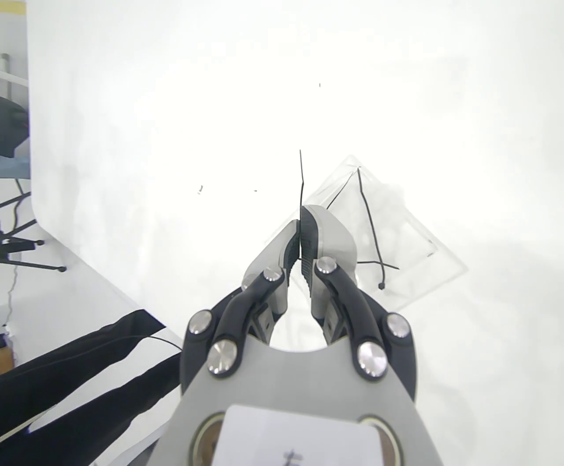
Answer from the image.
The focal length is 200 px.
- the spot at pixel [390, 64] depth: 5.7 inches.
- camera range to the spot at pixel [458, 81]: 5.1 inches.
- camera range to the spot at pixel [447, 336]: 5.8 inches.
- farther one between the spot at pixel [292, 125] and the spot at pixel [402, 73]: The spot at pixel [292, 125].
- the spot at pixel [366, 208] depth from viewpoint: 6.3 inches.
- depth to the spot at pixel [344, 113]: 6.3 inches.
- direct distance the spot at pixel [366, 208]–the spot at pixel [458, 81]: 4.0 inches.
